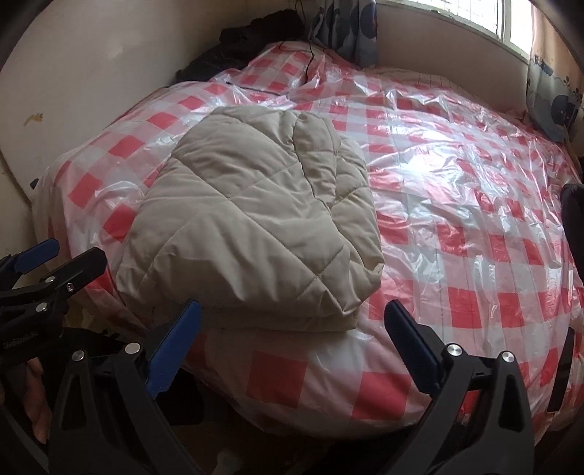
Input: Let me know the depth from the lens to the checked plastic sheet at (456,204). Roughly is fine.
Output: About 33 centimetres.
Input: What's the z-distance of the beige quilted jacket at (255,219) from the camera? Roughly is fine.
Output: It's roughly 18 centimetres from the lens.
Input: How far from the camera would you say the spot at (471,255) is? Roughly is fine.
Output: 26 centimetres from the camera.
